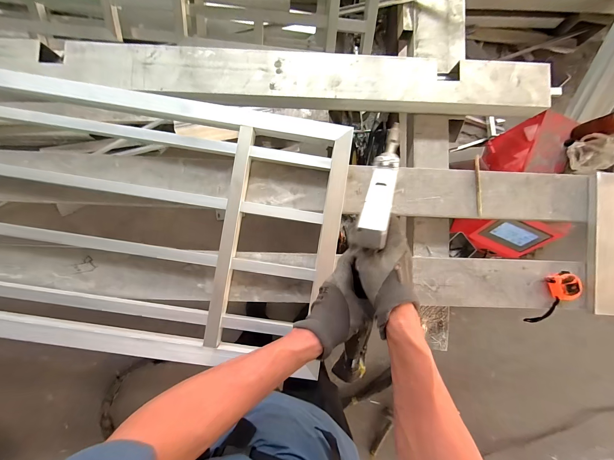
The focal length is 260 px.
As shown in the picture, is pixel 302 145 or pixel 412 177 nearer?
pixel 412 177

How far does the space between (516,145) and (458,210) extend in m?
0.98

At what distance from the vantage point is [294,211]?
2.160ft

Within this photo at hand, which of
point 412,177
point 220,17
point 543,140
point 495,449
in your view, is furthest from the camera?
point 495,449

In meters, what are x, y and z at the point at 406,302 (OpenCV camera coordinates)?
(0.119, 0.086, 0.308)

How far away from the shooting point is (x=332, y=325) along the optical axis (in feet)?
1.13

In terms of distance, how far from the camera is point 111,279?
2.063 ft

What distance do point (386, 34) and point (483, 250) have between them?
103.8 cm

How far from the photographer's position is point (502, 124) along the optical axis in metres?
1.41

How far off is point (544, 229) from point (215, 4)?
1.43 meters

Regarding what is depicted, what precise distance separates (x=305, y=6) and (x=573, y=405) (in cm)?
219.0

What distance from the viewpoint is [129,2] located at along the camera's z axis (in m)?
0.76

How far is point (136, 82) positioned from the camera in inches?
25.73

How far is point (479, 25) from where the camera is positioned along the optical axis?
5.072 feet

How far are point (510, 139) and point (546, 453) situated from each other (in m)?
1.58

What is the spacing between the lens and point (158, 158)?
66.1 cm

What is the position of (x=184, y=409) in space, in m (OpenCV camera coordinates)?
(-0.130, 0.191, 0.275)

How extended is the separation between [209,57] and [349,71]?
362 mm

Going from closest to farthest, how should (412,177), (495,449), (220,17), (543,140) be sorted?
(412,177) → (220,17) → (543,140) → (495,449)

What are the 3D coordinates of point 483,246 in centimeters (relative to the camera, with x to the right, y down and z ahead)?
(85.3, 8.3, 124.6)

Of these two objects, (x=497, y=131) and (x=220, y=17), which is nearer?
(x=220, y=17)

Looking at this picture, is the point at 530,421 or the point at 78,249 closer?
the point at 78,249

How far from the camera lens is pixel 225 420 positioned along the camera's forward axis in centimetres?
29.2
